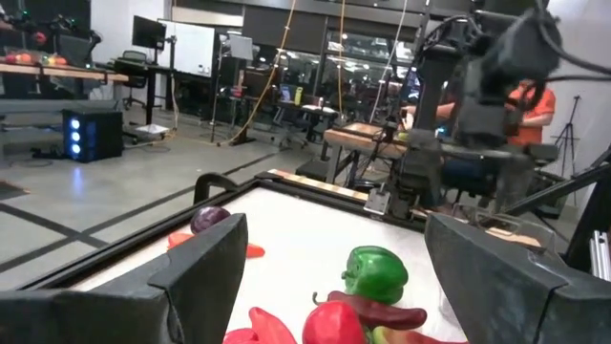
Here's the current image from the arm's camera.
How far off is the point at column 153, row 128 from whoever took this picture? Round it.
It's roughly 4.3m from the lens.
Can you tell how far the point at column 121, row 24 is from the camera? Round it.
4.5m, roughly.
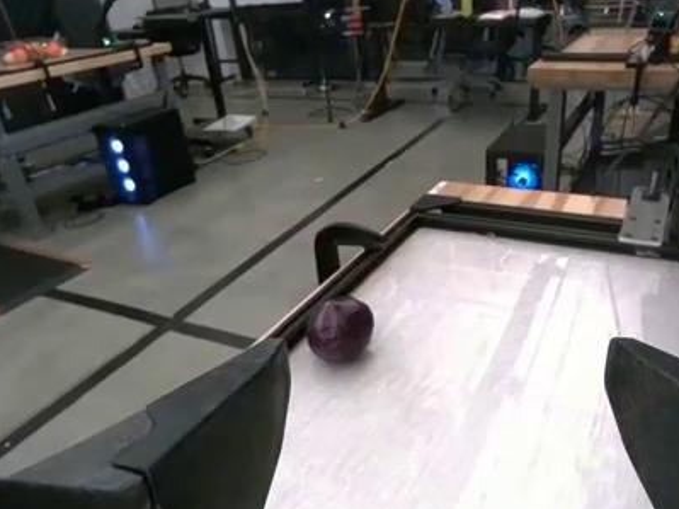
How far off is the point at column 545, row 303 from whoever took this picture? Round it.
It's roughly 0.6m from the lens.
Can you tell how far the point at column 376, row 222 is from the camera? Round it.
2.9m, roughly.
